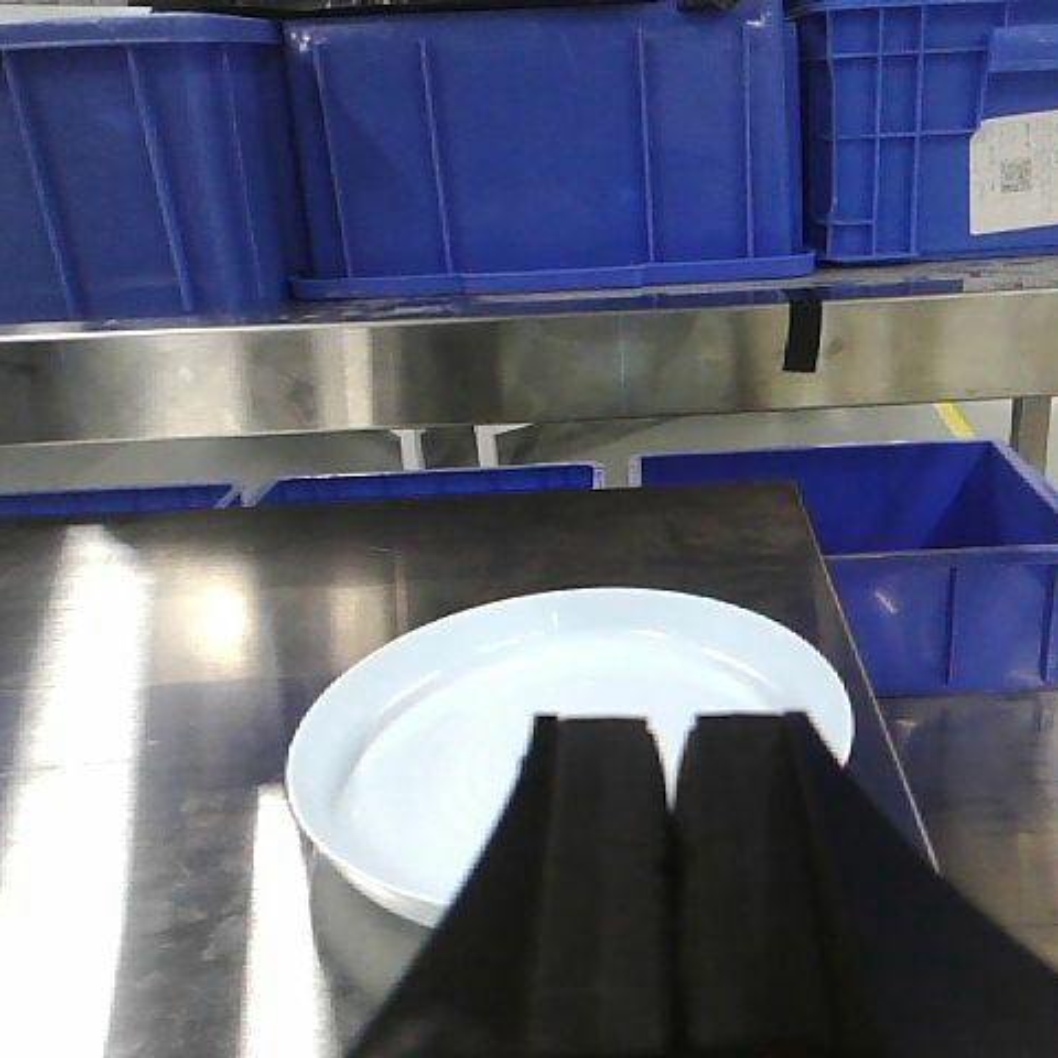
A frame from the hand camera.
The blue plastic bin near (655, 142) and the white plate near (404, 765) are 48.9 cm apart.
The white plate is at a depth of 37.9 cm.
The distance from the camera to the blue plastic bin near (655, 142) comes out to 73.2 cm.
